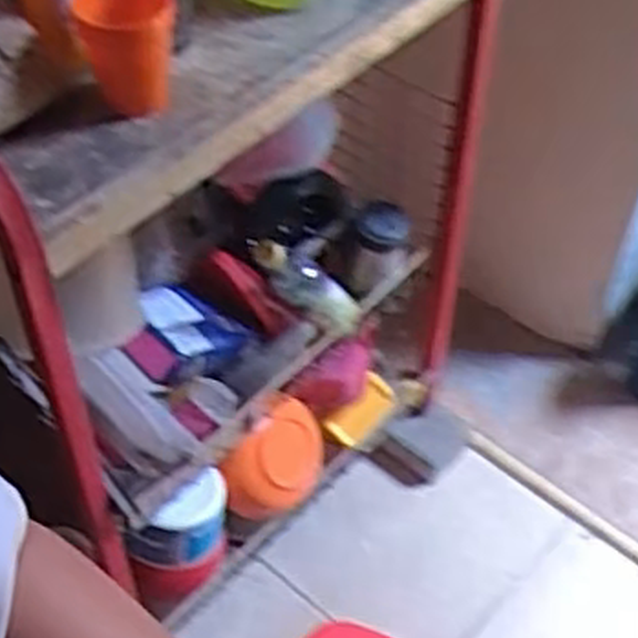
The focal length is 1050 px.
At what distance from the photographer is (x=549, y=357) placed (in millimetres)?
1978

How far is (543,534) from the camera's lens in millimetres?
1715

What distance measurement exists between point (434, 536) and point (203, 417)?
623 millimetres

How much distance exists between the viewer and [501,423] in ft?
6.056

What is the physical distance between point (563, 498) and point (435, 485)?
211mm

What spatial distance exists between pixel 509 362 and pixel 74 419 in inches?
46.14

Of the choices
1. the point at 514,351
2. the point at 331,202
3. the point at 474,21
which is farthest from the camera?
the point at 514,351

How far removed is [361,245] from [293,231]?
0.099m

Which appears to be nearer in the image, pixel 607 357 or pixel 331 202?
pixel 331 202

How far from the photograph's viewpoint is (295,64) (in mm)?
1096

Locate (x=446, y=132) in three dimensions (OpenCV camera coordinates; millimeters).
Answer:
(172, -250, 1438)

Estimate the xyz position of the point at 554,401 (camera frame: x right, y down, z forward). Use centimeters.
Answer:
(42.9, 15.0, 192.8)

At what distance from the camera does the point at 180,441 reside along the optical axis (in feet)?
4.045

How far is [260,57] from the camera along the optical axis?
3.632ft

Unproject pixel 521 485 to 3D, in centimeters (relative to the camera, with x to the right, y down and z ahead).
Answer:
(34.1, 28.0, 177.2)

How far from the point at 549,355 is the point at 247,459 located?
0.749 metres

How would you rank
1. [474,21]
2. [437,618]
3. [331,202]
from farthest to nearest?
[437,618] → [331,202] → [474,21]

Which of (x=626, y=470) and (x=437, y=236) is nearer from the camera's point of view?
(x=437, y=236)

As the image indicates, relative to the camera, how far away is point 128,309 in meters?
1.290

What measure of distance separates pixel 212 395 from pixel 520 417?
797 mm

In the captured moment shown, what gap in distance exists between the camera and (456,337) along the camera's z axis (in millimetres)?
2145

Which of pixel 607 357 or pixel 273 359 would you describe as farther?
pixel 607 357

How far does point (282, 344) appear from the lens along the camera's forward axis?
55.22 inches
